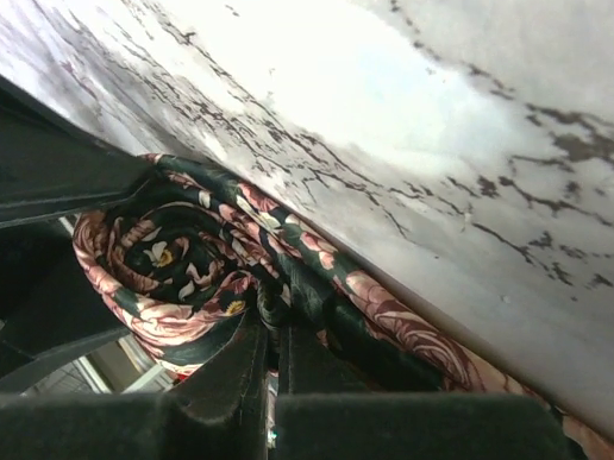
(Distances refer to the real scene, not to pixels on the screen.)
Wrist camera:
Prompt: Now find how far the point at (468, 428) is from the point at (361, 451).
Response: 0.3 inches

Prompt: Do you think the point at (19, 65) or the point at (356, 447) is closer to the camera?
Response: the point at (356, 447)

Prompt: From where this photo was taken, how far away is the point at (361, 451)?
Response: 1.2 inches

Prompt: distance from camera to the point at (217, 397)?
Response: 2.9 inches

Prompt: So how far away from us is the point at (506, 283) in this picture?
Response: 2.5 inches

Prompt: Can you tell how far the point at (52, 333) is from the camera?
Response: 7.6 inches

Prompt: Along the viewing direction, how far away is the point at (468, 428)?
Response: 1.3 inches

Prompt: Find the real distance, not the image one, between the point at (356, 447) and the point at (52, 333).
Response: 7.8 inches

